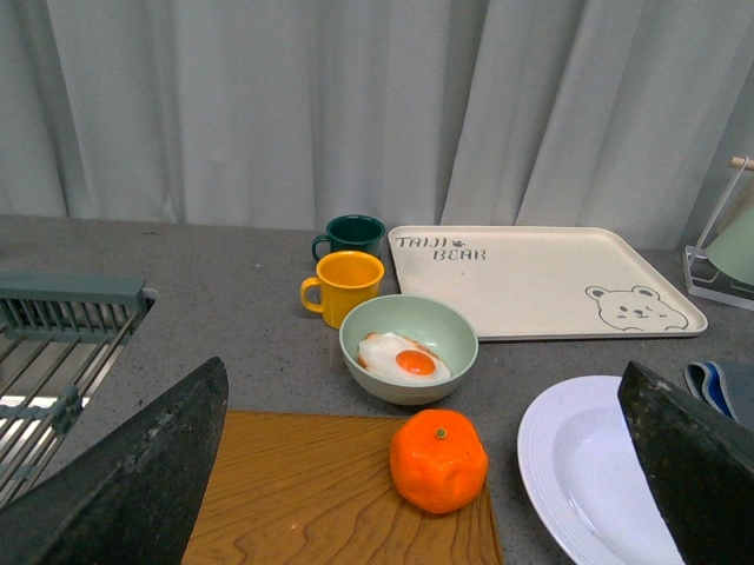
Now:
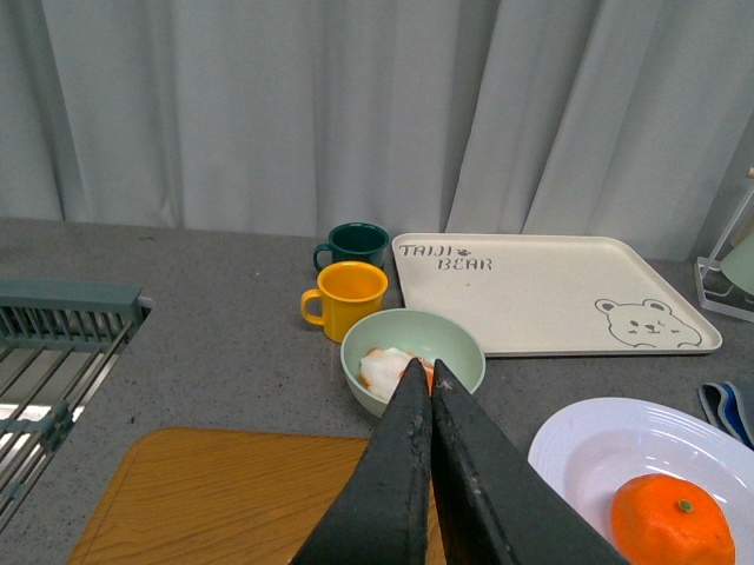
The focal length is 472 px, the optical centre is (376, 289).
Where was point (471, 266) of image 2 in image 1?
[466, 256]
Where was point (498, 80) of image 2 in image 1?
[489, 75]
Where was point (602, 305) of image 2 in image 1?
[592, 292]
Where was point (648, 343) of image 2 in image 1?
[636, 326]
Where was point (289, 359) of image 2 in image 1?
[289, 345]
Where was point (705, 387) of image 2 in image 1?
[690, 367]
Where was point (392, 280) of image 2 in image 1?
[389, 270]
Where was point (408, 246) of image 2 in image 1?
[404, 238]
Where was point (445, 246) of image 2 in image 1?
[440, 238]
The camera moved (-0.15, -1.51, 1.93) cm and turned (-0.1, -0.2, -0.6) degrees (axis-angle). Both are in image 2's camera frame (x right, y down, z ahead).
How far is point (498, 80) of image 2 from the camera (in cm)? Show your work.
In image 1: (489, 75)
Lens distortion: small
Without the rotation = (489, 75) rotated by (0.1, 0.2, 0.6) degrees = (493, 75)
Disparity in x = 493 - 498 = -5 px, too small to triangulate
Estimated depth ≈ 58.8 cm
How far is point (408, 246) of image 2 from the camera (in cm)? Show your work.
In image 1: (404, 238)
Lens distortion: small
Without the rotation = (404, 238) rotated by (0.1, 0.2, 0.6) degrees = (406, 237)
Disparity in y = 237 - 246 = -9 px, too small to triangulate
Estimated depth ≈ 70.7 cm
